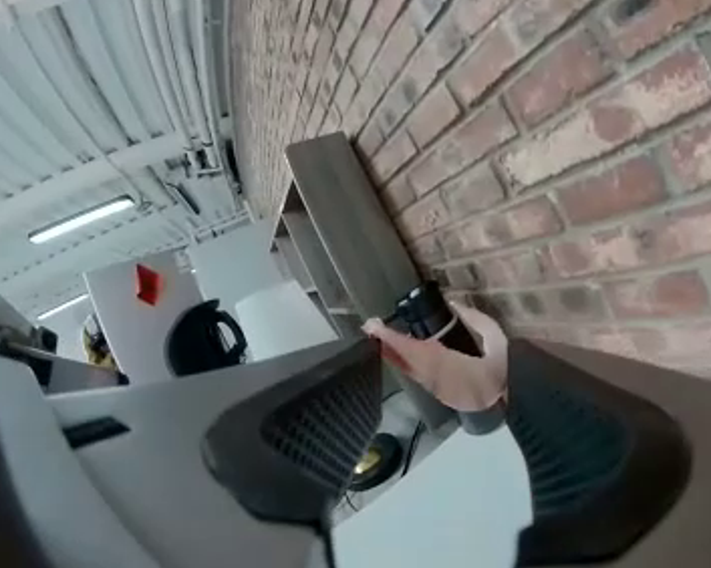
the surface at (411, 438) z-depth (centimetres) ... 59.0
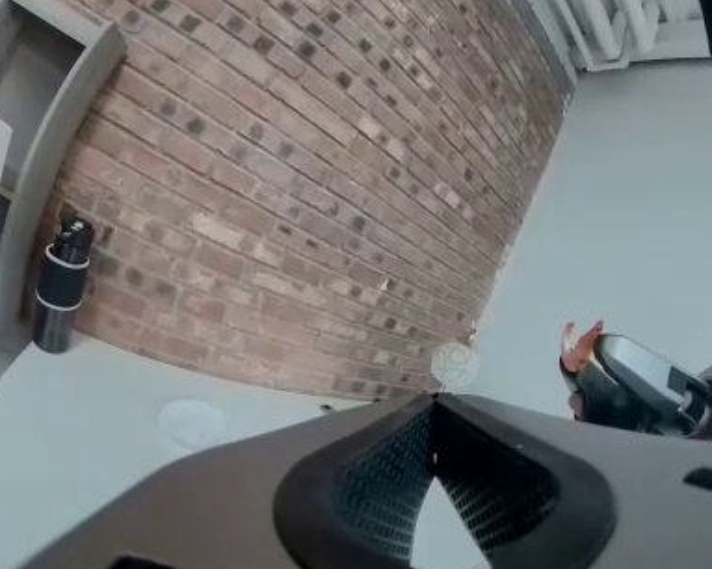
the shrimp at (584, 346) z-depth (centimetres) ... 16.6
